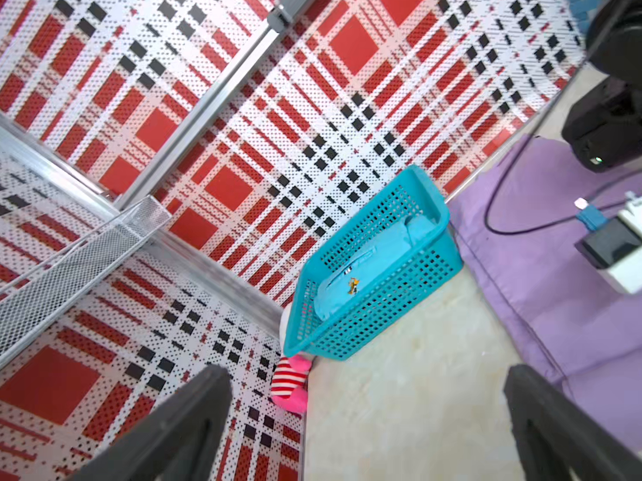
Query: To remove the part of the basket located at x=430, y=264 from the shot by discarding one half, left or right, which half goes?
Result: right
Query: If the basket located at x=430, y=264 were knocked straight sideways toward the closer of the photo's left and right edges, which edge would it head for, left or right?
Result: right
